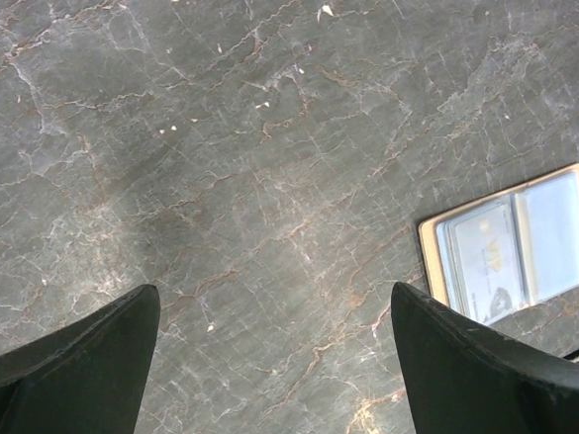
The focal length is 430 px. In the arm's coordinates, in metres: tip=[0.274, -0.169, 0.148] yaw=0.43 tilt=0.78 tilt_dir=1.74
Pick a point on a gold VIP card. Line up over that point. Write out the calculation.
Gold VIP card: pixel (507, 246)
Going straight down, the gripper lands at: (222, 238)
Gap right in the picture ≈ 0.222 m
Gap up in the picture ≈ -0.016 m
Picture right, in the arm's axes = (cos(yaw), sin(yaw)) = (cos(0.43), sin(0.43)) = (0.909, 0.417)
Picture up, in the arm's axes = (-sin(yaw), cos(yaw)) = (-0.417, 0.909)
Move = gap right × picture right + gap up × picture up = 0.222 × (0.909, 0.417) + (-0.016) × (-0.417, 0.909) = (0.208, 0.078) m
Goal = tip + move = (0.274, -0.169) + (0.208, 0.078) = (0.482, -0.091) m
Length of the move = √(0.208² + 0.078²) = 0.222 m
Already lined up (within 0.02 m)? 0.222 ≥ 0.02, so no
